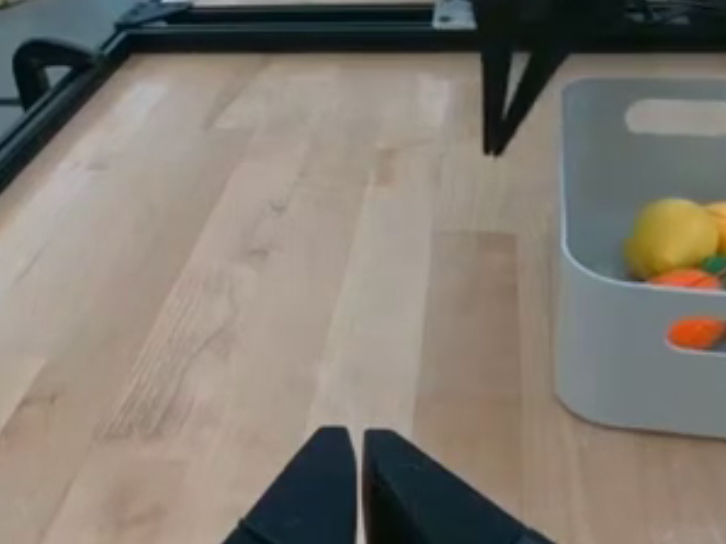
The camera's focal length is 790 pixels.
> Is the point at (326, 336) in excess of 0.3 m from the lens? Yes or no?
Yes.
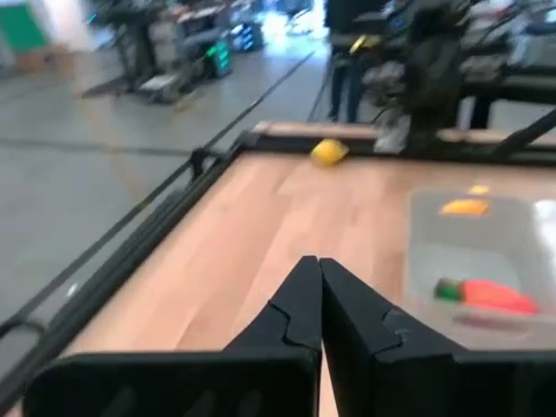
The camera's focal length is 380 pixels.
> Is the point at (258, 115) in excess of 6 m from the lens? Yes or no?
No.
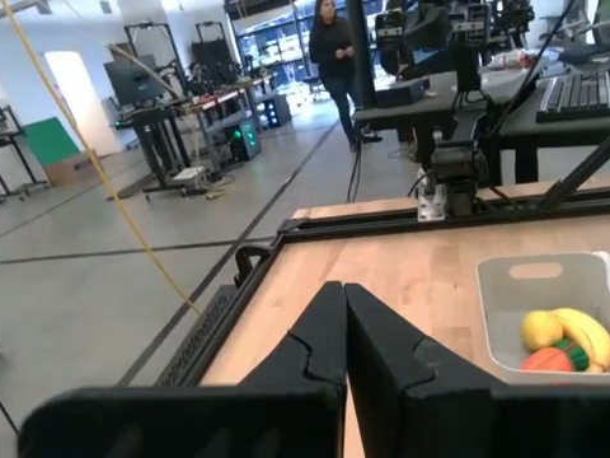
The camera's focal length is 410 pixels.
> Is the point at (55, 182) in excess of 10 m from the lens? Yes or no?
No.
